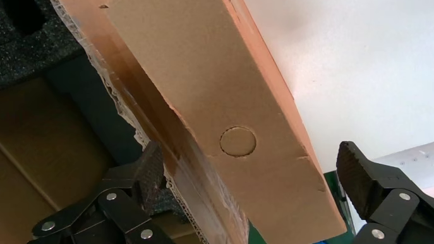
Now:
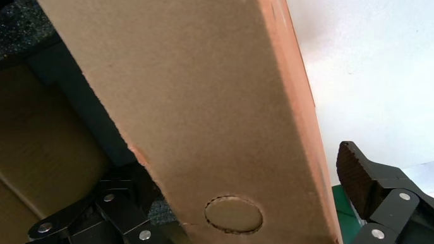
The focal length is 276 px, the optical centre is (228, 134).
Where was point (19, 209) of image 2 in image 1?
[37, 200]
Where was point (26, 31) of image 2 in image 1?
[50, 51]
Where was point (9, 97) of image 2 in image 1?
[29, 104]
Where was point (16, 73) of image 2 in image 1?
[35, 84]
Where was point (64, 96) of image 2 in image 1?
[75, 104]
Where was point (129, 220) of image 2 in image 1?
on the gripper
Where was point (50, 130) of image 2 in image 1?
[62, 133]
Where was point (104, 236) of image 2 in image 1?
on the gripper
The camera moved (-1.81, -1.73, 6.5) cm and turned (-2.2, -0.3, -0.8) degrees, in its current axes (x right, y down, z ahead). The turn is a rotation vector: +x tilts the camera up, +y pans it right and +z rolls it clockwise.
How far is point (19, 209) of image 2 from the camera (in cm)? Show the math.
Match in image 1: (37, 200)
Lens distortion: small
With the camera's turn undone = (37, 200) rotated by (2.2, 0.3, 0.8) degrees = (40, 186)
Shift in y = 186 − 209 = -23 px
Pixels from centre = 186 − 134 = 52 px
Depth = (focal length × move down − pixels from centre × move ahead) / shift = (276 × (-1.73) − 52 × 6.5) / (-23) = (-477.48 − 338) / (-23) = -815.48 / (-23) = 35.5 cm
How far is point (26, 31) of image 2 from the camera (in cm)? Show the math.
Match in image 1: (50, 51)
Lens distortion: small
With the camera's turn undone = (50, 51) rotated by (2.2, 0.3, 0.8) degrees = (51, 37)
Shift in x = 51 − 26 = 25 px
Pixels from centre = 51 − 228 = -177 px
Depth = (focal length × move right − pixels from centre × move ahead) / shift = (276 × (-1.81) − (-177) × 6.5) / 25 = (-499.56 − (-1150.5)) / 25 = 650.94 / 25 = 26.0 cm
